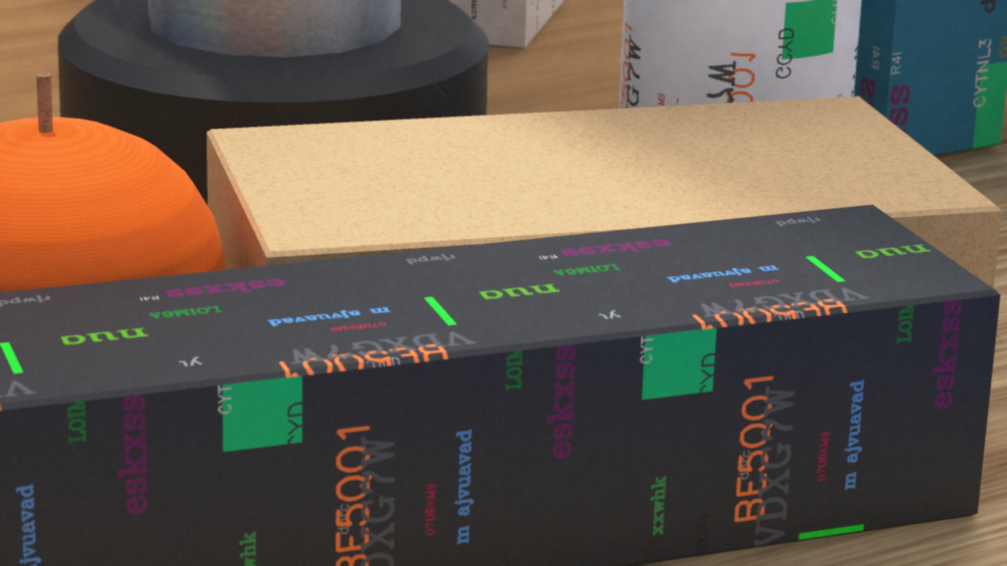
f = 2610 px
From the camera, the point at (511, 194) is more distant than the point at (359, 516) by 7.3cm.
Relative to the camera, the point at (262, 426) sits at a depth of 40.0cm.
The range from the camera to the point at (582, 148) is 51.1cm.
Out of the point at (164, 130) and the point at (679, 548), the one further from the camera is the point at (164, 130).
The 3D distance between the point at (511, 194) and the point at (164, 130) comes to 11.1cm.
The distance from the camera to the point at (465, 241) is 46.2cm.
